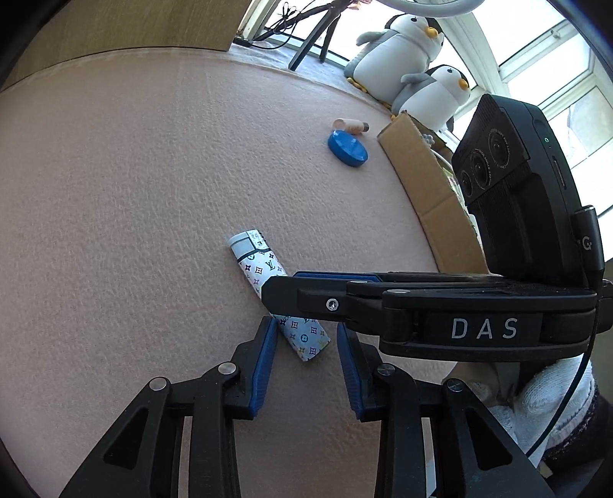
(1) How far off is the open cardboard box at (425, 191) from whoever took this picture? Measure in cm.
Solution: Its depth is about 26.2 cm.
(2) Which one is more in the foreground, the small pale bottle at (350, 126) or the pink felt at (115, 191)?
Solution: The pink felt, I think.
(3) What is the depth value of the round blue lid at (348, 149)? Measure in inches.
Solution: About 9.2 in.
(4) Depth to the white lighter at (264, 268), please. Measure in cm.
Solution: Around 12.9 cm.
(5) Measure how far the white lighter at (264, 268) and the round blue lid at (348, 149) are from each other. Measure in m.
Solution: ~0.176 m
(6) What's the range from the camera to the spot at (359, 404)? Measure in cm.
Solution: 6.3 cm.
